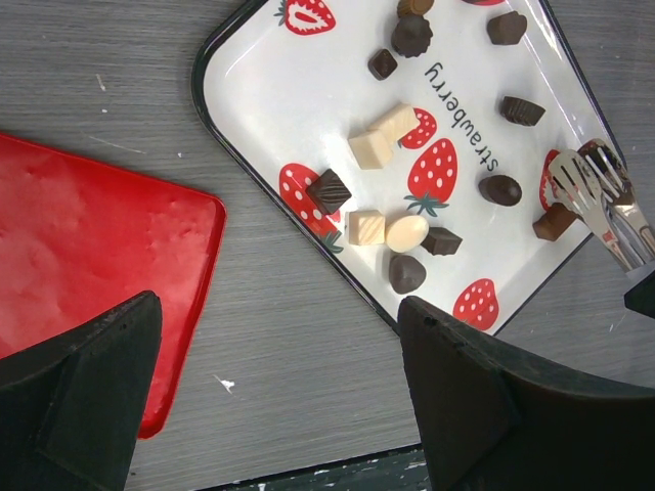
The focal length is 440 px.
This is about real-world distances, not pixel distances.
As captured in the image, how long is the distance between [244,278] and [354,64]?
0.598 feet

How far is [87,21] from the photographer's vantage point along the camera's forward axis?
26.4cm

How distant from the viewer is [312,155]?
0.337 meters

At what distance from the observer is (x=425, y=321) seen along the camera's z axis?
0.123m

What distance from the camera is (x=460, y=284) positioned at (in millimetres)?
419

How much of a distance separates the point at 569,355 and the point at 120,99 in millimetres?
504

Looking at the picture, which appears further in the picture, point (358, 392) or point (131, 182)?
point (358, 392)

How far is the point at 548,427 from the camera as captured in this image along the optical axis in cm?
6.8

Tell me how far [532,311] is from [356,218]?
0.233 meters

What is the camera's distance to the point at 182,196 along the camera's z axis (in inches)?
12.16

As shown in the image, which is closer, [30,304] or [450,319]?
[450,319]

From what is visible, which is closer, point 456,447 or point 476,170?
point 456,447

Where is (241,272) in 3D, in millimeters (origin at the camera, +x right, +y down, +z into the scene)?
(-68, 21, 341)

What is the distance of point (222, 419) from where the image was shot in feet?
1.201

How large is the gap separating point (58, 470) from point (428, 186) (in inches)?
13.57

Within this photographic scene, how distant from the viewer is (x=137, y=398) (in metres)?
0.120

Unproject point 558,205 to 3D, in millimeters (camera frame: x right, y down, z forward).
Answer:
(212, -37, 430)
